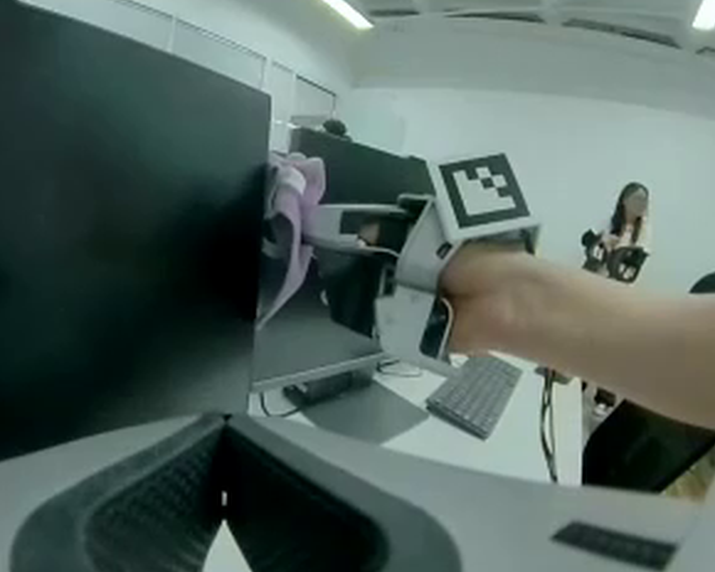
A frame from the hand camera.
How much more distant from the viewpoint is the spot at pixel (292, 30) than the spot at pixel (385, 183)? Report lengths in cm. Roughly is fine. 304 centimeters
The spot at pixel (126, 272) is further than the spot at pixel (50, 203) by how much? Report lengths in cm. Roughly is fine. 5 centimeters
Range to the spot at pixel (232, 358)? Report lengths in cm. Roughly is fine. 30 centimeters
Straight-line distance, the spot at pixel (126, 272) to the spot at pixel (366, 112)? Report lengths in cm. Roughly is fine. 500 centimeters
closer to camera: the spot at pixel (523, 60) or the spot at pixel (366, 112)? The spot at pixel (523, 60)
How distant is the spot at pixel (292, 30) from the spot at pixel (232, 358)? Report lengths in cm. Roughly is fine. 437 centimeters
